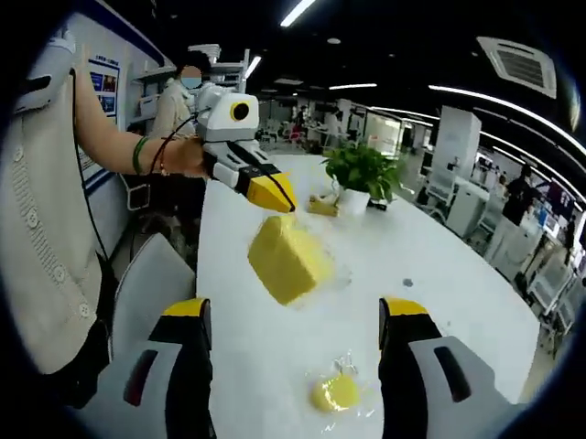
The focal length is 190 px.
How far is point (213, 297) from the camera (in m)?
0.42
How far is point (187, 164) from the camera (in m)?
0.24
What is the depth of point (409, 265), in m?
0.58
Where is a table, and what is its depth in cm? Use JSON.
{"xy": [430, 274], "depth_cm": 54.0}
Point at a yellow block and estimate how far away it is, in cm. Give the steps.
Location: (285, 260)
Opposite edges: (262, 223), (311, 290)
Apparent span = √((311 − 262)² + (290 − 223)²) = 83 px
True span ≈ 8.7 cm
Depth = focal length × true span ÷ apparent span = 190 × 8.7 ÷ 83 = 19.9 cm
